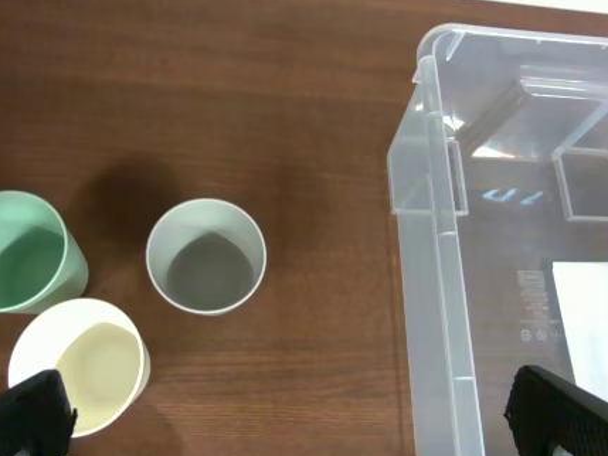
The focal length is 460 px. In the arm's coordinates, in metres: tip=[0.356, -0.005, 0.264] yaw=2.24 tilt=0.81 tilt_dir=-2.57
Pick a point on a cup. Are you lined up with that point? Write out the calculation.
Cup: at (12, 259)
Spot straight below the gripper: (252, 397)
Error right in the picture: about -0.189 m
Error up in the picture: about 0.096 m
Picture right, in the arm's axes = (cos(yaw), sin(yaw)) = (cos(2.24), sin(2.24)) = (-0.620, 0.784)
Picture up, in the arm's axes = (-sin(yaw), cos(yaw)) = (-0.784, -0.620)
Move = error right * picture right + error up * picture up = -0.189 * (-0.620, 0.784) + 0.096 * (-0.784, -0.620) = (0.042, -0.208) m
Target = tip + move = (0.356, -0.005) + (0.042, -0.208) = (0.398, -0.213) m
Distance to move = sqrt(0.042^2 + (-0.208)^2) = 0.212 m
Lined up (within 0.02 m)? 0.212 >= 0.02, so no
